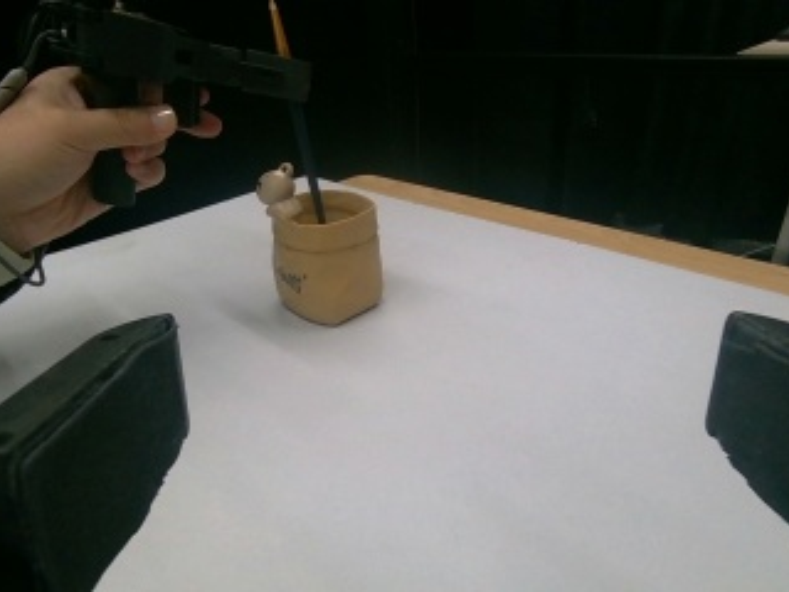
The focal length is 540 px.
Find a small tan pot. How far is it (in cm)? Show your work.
Pixel: (326, 252)
Edge pixels: (274, 260), (377, 255)
Apparent size = √((377 − 274)² + (260 − 255)²) = 103 px
Actual size ≈ 7.4 cm
Distance from the camera = focal length × actual size / apparent size = 540 × 7.4 / 103 = 38.8 cm
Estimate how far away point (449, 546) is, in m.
0.22
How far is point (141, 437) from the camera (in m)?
0.07
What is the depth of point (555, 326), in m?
0.37
